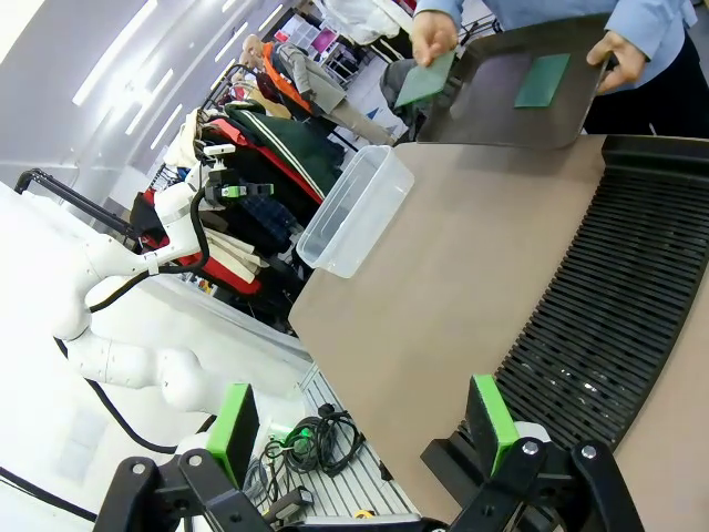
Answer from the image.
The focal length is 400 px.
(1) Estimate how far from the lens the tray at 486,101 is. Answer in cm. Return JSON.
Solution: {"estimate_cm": 66.3}
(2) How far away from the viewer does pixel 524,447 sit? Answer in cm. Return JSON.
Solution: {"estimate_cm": 9.3}
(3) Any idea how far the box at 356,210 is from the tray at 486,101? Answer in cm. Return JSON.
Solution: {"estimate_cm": 35.4}
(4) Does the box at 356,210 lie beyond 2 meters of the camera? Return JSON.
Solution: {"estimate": false}
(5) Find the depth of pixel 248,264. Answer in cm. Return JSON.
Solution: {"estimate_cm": 211.7}
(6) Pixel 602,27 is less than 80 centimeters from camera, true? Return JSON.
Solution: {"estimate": true}
